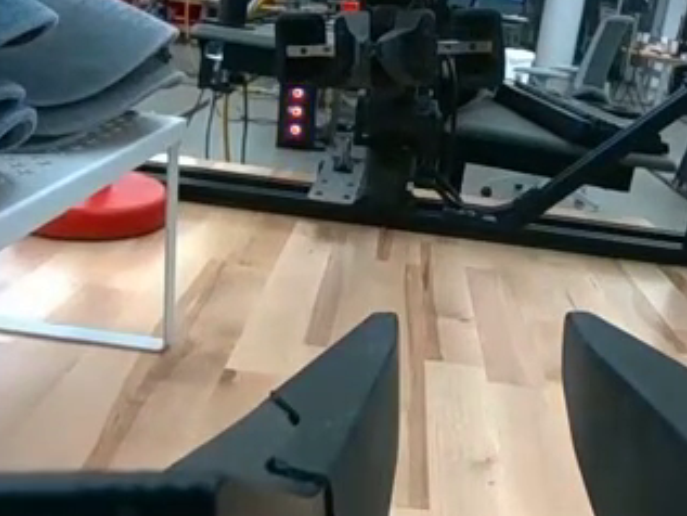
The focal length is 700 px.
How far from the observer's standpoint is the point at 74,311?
54.9cm

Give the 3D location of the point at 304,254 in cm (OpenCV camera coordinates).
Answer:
(-3.6, -0.4, 69.9)

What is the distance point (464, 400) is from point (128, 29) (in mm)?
318

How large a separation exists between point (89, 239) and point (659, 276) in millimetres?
606

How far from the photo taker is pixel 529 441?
0.46 meters

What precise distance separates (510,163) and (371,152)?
42.5 cm

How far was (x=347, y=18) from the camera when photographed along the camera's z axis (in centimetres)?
57.3

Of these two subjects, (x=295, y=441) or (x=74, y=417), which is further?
(x=74, y=417)

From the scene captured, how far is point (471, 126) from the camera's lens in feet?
3.68

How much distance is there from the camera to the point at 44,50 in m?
0.33

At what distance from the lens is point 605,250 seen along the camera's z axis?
81.3cm

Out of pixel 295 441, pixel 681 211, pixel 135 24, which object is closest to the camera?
pixel 295 441

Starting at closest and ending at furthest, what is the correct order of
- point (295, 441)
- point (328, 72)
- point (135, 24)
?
point (295, 441) → point (135, 24) → point (328, 72)

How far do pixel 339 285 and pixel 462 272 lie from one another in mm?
142

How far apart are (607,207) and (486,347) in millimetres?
449

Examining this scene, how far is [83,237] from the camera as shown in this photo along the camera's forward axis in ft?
2.22

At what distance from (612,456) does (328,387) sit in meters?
0.04

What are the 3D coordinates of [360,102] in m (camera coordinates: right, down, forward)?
(0.020, -0.165, 0.741)

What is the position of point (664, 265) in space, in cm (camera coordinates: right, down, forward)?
(39.1, 1.0, 81.9)

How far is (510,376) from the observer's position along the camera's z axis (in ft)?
1.74

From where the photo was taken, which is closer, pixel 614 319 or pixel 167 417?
pixel 167 417

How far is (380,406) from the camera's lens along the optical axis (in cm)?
8.6

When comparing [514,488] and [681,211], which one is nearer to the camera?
[514,488]
